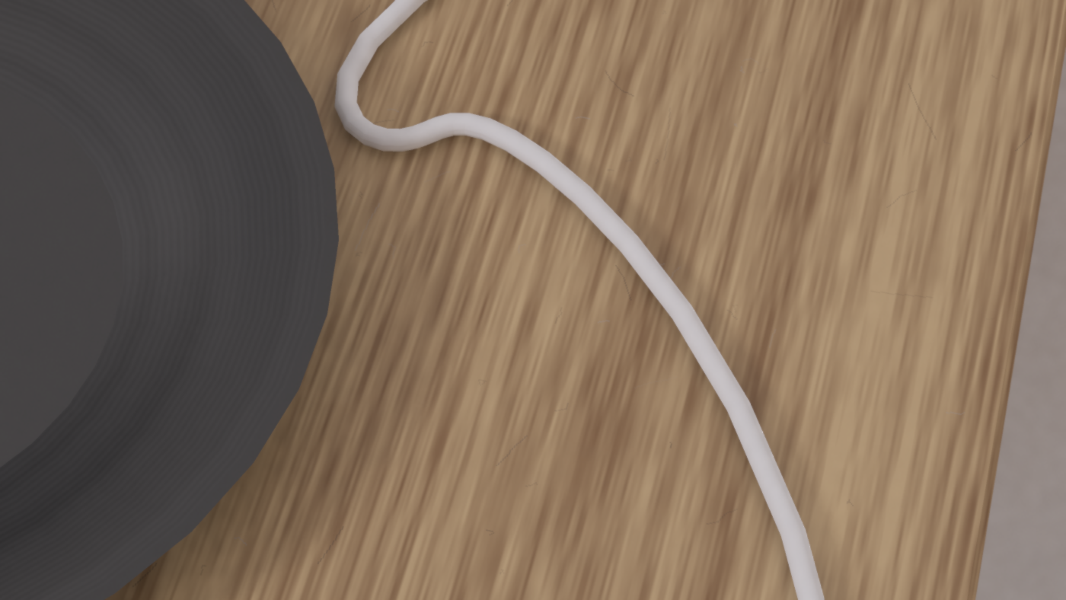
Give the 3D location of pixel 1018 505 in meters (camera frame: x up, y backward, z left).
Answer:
(-0.110, -1.378, -0.259)

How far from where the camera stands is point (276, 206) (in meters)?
0.627

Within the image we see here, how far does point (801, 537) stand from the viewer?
58.7cm

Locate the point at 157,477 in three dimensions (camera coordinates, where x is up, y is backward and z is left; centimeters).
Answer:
(-4.0, -58.2, 8.5)

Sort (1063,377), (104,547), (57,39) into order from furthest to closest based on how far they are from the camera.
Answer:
(1063,377) → (57,39) → (104,547)

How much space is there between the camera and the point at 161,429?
59.3 centimetres

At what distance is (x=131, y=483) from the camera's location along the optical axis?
58.3cm

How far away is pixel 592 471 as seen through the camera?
1.980 ft

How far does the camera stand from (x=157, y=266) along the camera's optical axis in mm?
628

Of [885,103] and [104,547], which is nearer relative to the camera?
[104,547]

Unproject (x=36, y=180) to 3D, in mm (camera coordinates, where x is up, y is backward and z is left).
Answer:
(30, -647, 124)

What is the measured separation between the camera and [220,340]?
23.91 inches

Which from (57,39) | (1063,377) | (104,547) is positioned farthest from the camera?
(1063,377)

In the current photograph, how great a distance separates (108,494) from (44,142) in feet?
0.375

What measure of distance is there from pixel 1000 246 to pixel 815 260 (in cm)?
4.7

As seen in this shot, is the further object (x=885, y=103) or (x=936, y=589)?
(x=885, y=103)

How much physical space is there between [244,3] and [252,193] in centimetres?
5.8

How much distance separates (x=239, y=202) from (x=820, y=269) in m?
0.144

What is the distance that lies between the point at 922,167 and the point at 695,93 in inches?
2.44

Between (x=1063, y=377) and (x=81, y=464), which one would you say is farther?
(x=1063, y=377)

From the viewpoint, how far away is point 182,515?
571 millimetres

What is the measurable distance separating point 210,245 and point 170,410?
49 millimetres

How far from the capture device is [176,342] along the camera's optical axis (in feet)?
2.006
